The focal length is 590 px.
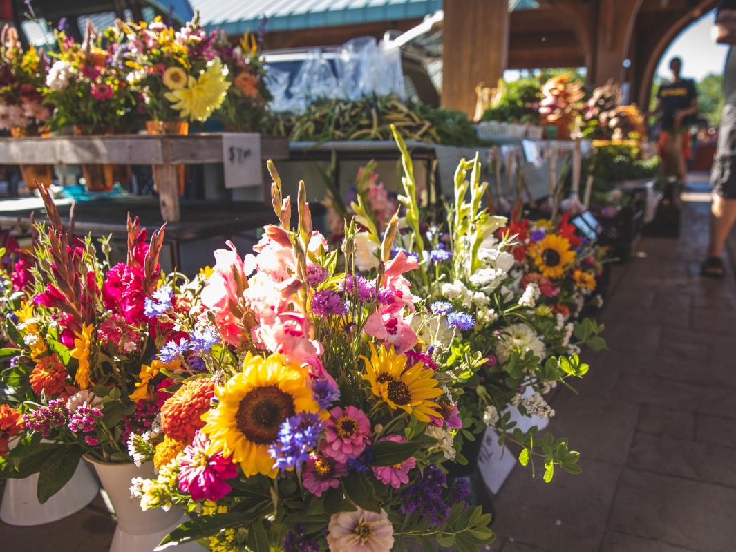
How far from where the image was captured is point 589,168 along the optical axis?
4.26 meters

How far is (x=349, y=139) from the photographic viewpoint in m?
3.02

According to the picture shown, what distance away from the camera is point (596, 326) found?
4.64 feet

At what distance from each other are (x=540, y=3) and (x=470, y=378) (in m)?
11.6

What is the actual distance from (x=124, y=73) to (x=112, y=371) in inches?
64.9

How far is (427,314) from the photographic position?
1088mm

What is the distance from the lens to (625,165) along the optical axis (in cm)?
572

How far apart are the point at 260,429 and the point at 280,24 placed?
11578 mm

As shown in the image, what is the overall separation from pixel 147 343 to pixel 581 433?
5.24 ft

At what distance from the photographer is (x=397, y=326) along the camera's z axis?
96cm

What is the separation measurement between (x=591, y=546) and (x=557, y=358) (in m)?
0.54

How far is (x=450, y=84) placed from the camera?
6114mm

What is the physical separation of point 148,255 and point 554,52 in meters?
19.0

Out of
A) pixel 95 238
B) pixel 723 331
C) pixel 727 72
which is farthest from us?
pixel 727 72

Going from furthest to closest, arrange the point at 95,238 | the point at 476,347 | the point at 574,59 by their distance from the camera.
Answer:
the point at 574,59, the point at 95,238, the point at 476,347

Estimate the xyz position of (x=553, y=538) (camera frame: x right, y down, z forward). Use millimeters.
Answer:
(495, 702, 1560)

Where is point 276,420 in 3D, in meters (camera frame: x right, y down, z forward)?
(-0.12, 0.20, 0.80)

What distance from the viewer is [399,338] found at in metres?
0.95

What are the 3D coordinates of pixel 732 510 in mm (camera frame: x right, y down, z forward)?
(1052, 677, 1674)

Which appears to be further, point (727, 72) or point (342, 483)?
point (727, 72)

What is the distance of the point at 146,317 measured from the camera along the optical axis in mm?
1117

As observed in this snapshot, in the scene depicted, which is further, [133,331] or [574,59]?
[574,59]

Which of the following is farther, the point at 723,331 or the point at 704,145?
the point at 704,145
